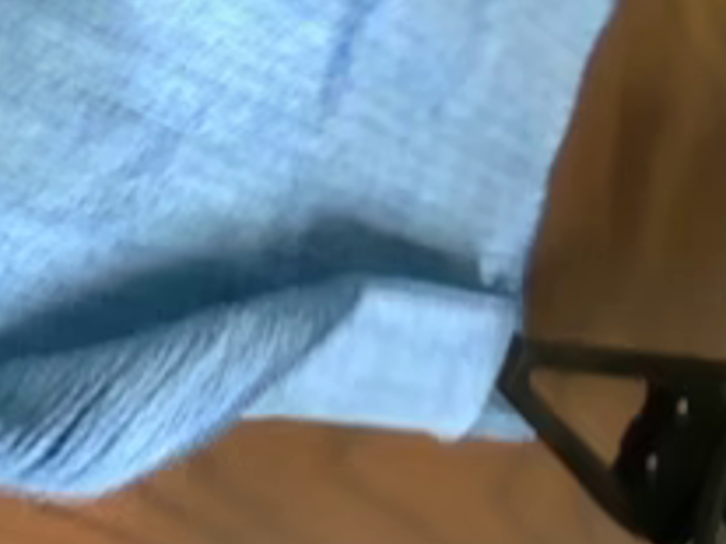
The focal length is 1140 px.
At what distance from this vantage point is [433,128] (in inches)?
14.60

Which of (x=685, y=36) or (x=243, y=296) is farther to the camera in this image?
(x=685, y=36)

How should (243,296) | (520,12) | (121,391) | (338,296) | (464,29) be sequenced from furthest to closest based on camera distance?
1. (520,12)
2. (464,29)
3. (338,296)
4. (243,296)
5. (121,391)

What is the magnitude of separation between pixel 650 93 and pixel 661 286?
0.111 meters

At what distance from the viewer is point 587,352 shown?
414 millimetres

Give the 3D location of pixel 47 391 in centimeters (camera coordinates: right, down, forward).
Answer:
(-7.3, 2.8, 25.6)

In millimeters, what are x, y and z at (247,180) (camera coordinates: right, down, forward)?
(-32, -24, 306)

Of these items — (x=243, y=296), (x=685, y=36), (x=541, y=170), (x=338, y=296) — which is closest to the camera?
(x=243, y=296)

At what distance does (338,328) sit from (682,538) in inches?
5.54

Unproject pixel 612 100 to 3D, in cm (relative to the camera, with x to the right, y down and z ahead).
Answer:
(9.8, -6.9, 48.4)

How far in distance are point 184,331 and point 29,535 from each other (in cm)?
6.5

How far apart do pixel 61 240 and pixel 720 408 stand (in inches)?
9.22

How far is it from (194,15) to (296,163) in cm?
5.9

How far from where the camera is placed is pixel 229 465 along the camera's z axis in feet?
1.102

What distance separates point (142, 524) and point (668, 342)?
370 mm

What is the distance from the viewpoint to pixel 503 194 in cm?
41.8

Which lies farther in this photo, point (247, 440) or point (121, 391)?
point (247, 440)

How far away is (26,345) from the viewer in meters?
0.256

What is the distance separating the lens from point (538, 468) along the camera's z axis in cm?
51.9

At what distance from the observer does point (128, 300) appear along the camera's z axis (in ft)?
0.919

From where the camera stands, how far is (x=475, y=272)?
1.367ft

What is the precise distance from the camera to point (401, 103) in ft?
1.160

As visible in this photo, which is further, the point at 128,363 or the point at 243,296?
the point at 243,296
